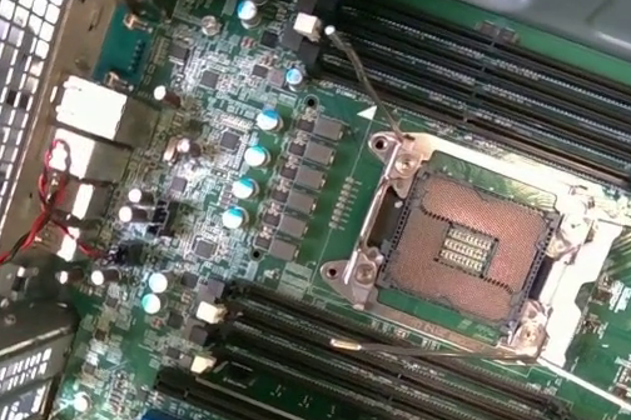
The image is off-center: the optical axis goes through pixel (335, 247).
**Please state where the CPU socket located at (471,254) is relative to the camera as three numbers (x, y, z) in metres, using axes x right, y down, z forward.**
(0.055, 0.003, 0.200)

